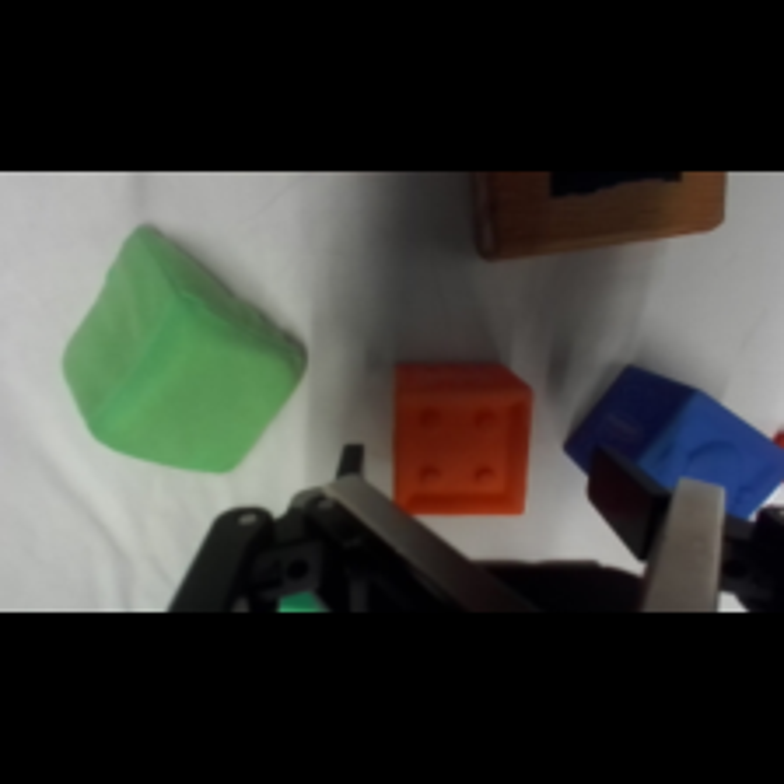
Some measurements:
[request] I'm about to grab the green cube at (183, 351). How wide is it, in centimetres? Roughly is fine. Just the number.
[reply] 9
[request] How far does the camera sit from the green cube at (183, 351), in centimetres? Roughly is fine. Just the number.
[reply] 17
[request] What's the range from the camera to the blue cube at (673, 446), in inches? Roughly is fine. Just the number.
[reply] 7
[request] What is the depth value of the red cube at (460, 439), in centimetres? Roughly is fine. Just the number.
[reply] 17
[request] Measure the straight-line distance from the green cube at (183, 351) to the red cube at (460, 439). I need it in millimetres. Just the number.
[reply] 116
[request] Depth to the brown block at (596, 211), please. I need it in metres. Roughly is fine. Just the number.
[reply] 0.16
